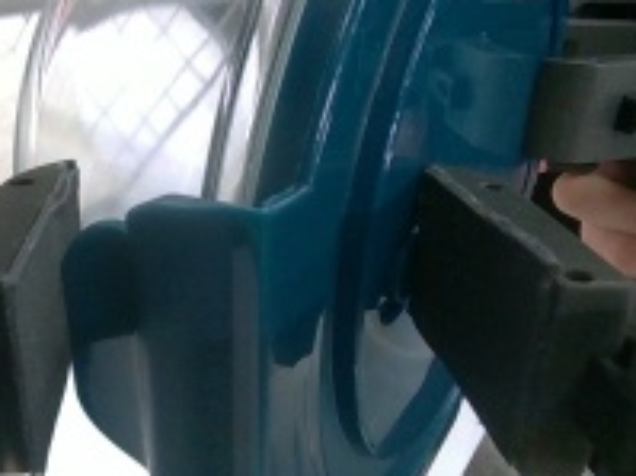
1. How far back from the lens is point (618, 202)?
0.258 m.
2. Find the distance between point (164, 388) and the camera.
0.091 m.
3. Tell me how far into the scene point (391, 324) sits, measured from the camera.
0.122 m.
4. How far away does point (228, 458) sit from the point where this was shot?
0.092 m.
